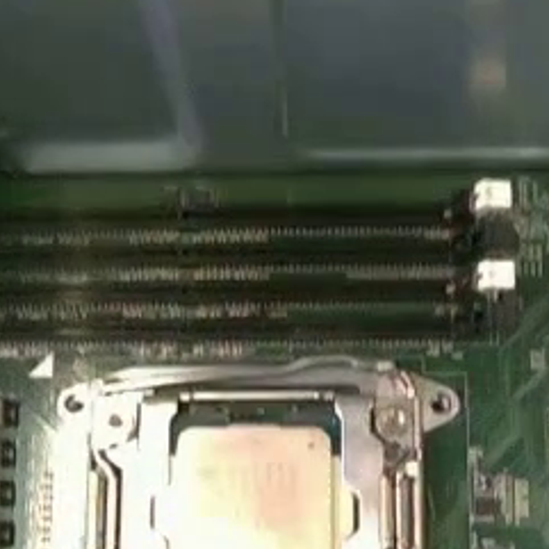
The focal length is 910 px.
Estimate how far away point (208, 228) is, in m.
0.24
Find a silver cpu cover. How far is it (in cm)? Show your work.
Pixel: (238, 513)
Endpoints: (52, 522), (421, 511)
Size in pixels = √((421 - 52)² + (522 - 511)²) = 369 px
Real size ≈ 9.3 cm
Distance from the camera = focal length · real size / size in pixels = 910 · 9.3 / 369 = 22.9 cm
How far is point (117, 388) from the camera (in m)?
0.23
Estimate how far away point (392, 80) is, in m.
0.20
